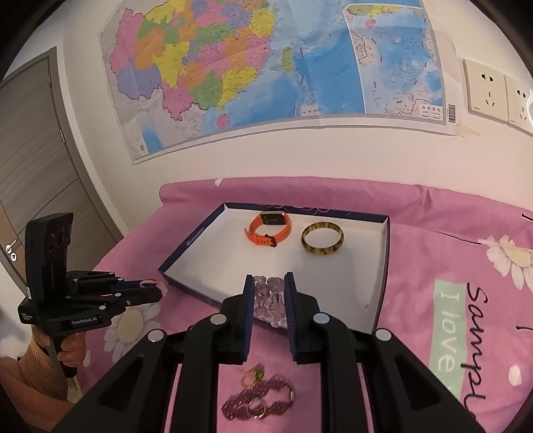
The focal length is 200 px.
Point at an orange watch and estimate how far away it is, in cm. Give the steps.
Position in the image: (270, 217)
Edge pixels: (255, 243), (285, 213)
Span in pixels = √((285 − 255)² + (243 − 213)²) = 42 px
True span ≈ 6.9 cm
Depth = focal length × true span ÷ span in pixels = 200 × 6.9 ÷ 42 = 32.9 cm
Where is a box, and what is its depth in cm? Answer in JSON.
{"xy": [212, 263], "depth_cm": 30.7}
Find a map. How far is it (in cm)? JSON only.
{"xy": [193, 69], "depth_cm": 31.1}
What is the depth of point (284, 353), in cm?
17.8
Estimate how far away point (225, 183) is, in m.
0.46
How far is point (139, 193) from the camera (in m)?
0.78
